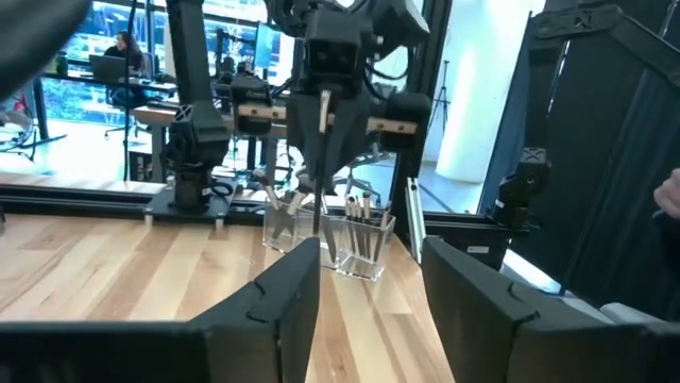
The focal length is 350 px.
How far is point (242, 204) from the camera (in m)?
0.629
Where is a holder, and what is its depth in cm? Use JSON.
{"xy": [367, 235], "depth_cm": 47.7}
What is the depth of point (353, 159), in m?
0.324
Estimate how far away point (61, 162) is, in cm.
329.4
